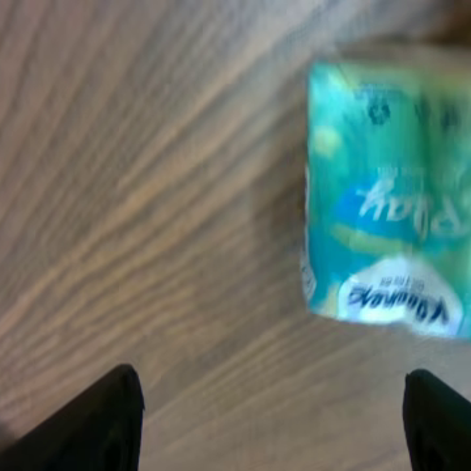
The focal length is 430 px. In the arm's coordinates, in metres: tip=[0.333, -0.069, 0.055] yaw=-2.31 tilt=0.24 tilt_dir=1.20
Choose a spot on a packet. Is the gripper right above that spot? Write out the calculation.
Packet: at (424, 132)
Spot straight below the gripper: (311, 288)
Gap right in the picture ~ 0.024 m
Gap up in the picture ~ 0.049 m
Picture right, in the arm's axes = (cos(yaw), sin(yaw)) = (cos(-2.31), sin(-2.31)) = (-0.674, -0.739)
Picture up, in the arm's axes = (-sin(yaw), cos(yaw)) = (0.739, -0.674)
Move = gap right * picture right + gap up * picture up = 0.024 * (-0.674, -0.739) + 0.049 * (0.739, -0.674) = (0.020, -0.051) m
Target = tip + move = (0.333, -0.069) + (0.020, -0.051) = (0.353, -0.120) m
Distance to move = sqrt(0.020**2 + (-0.051)**2) = 0.055 m
Lined up (within 0.02 m)? 0.055 >= 0.02, so no
